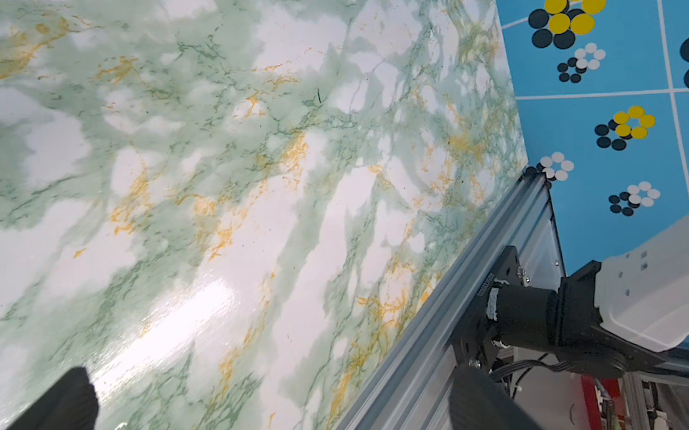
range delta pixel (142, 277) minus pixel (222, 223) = -0.040 m
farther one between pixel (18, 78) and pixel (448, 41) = Pixel (448, 41)
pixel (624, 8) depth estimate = 0.631 m
